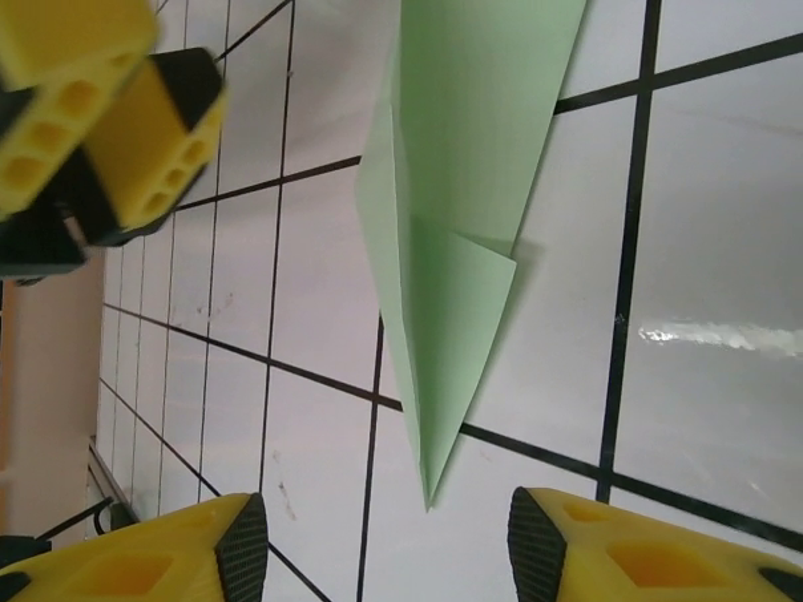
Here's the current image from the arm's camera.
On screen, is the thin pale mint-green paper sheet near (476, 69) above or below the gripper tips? Above
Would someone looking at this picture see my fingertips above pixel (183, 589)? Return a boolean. True
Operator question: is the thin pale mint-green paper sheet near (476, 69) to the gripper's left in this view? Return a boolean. False
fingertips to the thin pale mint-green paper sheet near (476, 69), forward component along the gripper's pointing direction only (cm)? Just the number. 13
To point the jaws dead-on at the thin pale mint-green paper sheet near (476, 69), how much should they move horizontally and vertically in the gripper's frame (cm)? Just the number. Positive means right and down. [3, -7]
